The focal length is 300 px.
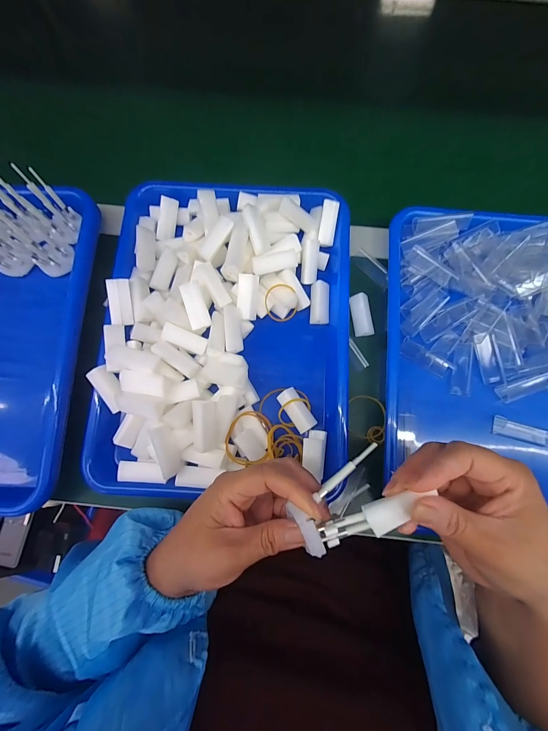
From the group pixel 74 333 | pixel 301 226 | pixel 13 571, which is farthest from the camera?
pixel 13 571

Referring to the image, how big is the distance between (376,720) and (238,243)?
41.1 centimetres

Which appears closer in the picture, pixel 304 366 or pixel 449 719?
pixel 449 719

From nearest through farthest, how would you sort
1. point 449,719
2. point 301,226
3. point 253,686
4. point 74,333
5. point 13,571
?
point 449,719 → point 253,686 → point 74,333 → point 301,226 → point 13,571

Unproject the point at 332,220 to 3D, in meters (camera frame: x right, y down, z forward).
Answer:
(0.065, -0.160, 0.330)

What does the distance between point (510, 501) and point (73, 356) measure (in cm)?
36.8

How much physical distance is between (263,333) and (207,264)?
3.60 inches

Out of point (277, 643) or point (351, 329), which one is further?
point (351, 329)

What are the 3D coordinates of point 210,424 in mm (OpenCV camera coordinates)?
(-58, 54, 273)

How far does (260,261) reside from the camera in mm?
302

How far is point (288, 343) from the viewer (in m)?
0.331

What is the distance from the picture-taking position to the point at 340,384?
0.293 m

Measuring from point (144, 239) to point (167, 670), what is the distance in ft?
1.171

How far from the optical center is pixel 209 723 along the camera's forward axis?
21.1cm

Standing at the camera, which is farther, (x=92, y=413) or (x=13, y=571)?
(x=13, y=571)

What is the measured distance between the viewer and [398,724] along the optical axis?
21.8 cm

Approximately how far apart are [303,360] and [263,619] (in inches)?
9.28

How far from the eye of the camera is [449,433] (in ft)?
1.011

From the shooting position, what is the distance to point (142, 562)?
0.696 ft

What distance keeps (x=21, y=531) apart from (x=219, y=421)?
1.790 feet

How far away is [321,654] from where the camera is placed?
0.802ft

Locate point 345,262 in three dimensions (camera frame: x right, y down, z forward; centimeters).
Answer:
(7.7, -11.1, 32.0)

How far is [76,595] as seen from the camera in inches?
8.22
